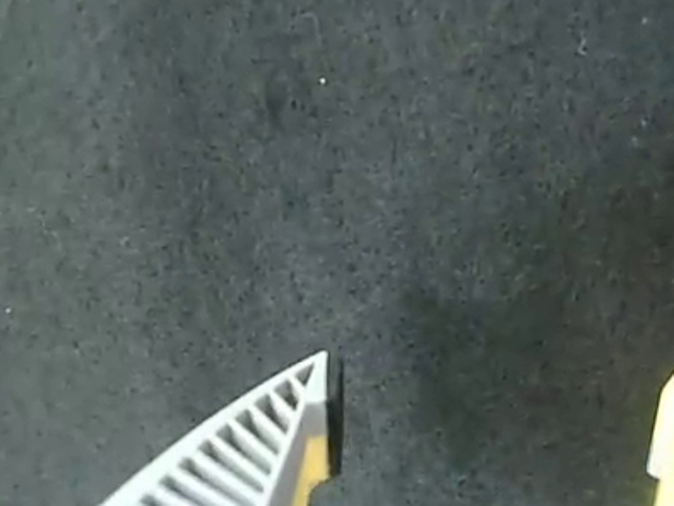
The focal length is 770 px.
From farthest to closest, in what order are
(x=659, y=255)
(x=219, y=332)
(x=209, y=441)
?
(x=219, y=332)
(x=659, y=255)
(x=209, y=441)

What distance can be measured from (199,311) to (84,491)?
0.053m

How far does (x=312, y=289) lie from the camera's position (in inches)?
6.65

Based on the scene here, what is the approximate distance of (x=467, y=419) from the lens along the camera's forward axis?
0.155m

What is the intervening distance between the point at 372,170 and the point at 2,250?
99 millimetres

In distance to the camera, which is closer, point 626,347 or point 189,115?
point 626,347

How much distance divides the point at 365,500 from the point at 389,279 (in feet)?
0.155

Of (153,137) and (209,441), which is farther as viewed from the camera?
(153,137)

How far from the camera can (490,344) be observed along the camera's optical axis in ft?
0.506

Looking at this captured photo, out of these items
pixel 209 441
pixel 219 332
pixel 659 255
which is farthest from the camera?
pixel 219 332

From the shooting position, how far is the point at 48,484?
0.193 meters

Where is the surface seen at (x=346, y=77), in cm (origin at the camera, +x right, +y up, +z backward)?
(0.2, 3.8, -16.8)

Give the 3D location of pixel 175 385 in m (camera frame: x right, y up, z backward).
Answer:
(-0.037, -0.031, -0.181)

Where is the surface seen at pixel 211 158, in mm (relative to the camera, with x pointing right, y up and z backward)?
(-29, 22, -179)

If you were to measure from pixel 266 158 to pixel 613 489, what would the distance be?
10.0 centimetres

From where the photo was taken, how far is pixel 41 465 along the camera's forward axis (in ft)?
0.636

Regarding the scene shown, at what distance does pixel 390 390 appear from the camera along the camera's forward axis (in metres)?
0.162

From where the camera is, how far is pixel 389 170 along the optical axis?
0.163 metres

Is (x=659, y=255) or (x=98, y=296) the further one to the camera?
(x=98, y=296)

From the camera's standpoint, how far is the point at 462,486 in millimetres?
155

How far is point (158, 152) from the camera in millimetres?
184

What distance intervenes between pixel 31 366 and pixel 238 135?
78 millimetres

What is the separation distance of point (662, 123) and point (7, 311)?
159mm
